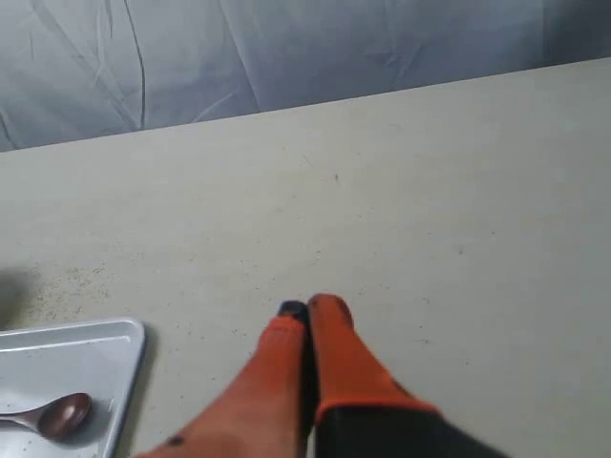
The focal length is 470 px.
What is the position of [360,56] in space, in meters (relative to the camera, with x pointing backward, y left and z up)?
(-0.758, -0.091, 0.244)

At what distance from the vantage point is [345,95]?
2.646ft

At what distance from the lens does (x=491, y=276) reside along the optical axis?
43.1 cm

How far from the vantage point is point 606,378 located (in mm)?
349

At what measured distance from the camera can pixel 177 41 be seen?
773 mm

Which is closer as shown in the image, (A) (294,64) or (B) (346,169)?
(B) (346,169)

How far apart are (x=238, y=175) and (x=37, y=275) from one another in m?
0.268

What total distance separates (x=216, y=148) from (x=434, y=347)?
0.422 metres

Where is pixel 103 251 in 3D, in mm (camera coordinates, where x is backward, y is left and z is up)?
(-572, 242, -52)

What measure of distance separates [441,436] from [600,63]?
2.331ft

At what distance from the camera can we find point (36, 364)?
0.470 metres

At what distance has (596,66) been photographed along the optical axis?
0.622m

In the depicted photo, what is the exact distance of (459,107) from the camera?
0.623 meters

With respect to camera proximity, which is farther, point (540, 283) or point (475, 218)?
point (475, 218)

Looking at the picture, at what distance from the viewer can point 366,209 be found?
0.526 metres

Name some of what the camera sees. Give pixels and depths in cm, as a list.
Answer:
- tray (106, 346): 46.6 cm
- spoon (56, 416): 40.3 cm

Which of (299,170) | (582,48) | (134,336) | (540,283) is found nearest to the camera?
(540,283)

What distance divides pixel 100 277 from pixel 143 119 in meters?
0.426
